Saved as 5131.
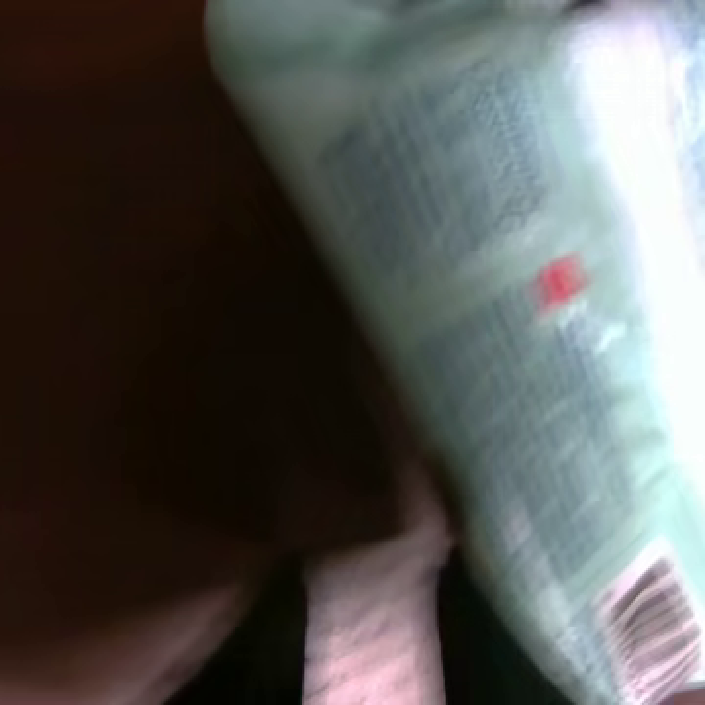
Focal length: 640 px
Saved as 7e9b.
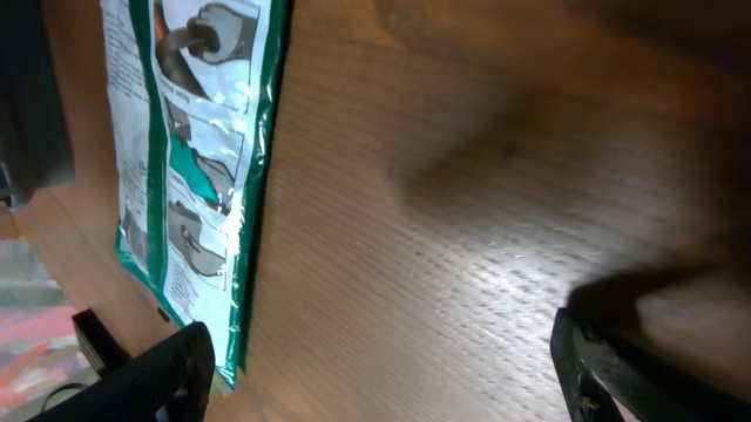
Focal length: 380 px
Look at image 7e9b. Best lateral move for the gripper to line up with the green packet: left.
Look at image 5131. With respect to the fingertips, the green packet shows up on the right side of the frame.
